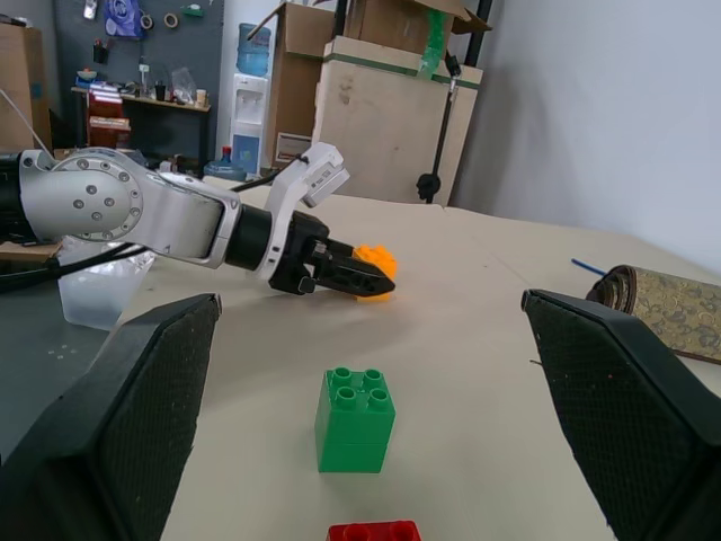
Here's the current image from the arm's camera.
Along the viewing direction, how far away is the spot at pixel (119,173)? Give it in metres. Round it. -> 0.27 metres
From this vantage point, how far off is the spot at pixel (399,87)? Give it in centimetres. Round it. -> 117 centimetres
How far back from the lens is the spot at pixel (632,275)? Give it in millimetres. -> 414 millimetres
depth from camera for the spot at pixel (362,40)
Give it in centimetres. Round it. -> 112 centimetres
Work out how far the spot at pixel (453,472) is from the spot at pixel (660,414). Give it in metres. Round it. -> 0.18 metres
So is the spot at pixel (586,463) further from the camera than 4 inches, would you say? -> no
